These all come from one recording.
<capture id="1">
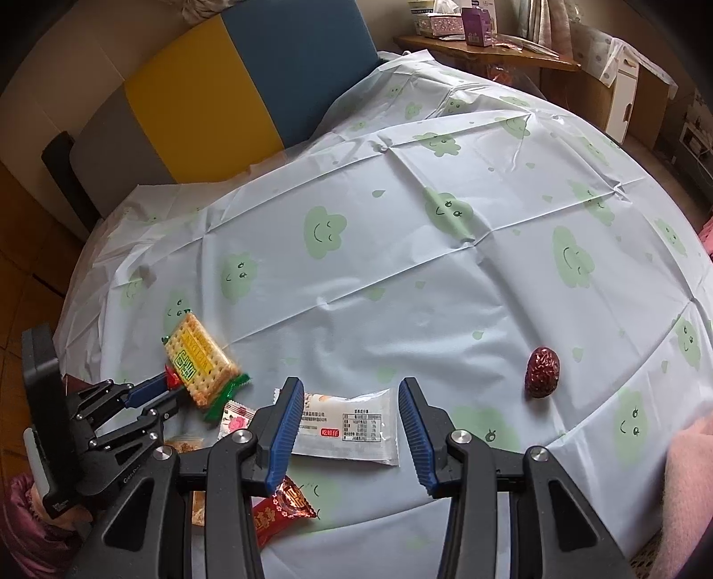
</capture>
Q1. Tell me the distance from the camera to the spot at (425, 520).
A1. 13 centimeters

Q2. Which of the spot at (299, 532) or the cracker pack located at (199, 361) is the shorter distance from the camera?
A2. The spot at (299, 532)

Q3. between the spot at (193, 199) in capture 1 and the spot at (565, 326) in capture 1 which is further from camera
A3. The spot at (193, 199) in capture 1

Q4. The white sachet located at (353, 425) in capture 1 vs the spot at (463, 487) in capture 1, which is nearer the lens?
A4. The spot at (463, 487) in capture 1

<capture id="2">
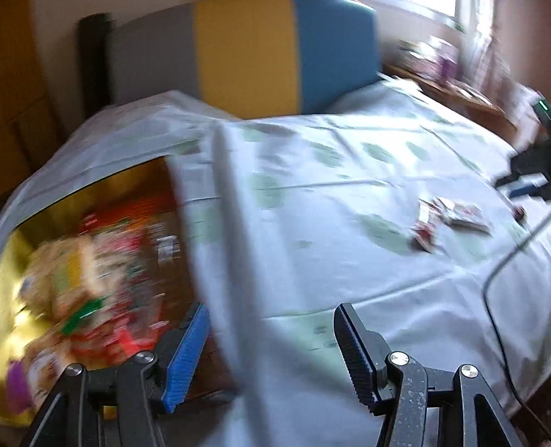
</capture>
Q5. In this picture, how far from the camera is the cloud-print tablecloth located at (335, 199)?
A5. 30 centimeters

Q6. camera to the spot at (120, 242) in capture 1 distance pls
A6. 43 centimeters

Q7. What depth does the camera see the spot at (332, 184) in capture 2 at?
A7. 32 centimeters

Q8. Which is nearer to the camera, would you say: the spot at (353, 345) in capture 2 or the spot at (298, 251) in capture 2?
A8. The spot at (353, 345) in capture 2

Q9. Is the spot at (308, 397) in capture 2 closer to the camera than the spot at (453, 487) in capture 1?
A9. No

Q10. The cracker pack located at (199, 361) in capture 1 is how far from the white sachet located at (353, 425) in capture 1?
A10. 14 centimeters

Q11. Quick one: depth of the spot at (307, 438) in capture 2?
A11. 12 centimeters

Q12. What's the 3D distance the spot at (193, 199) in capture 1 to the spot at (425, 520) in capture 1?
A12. 83 centimeters

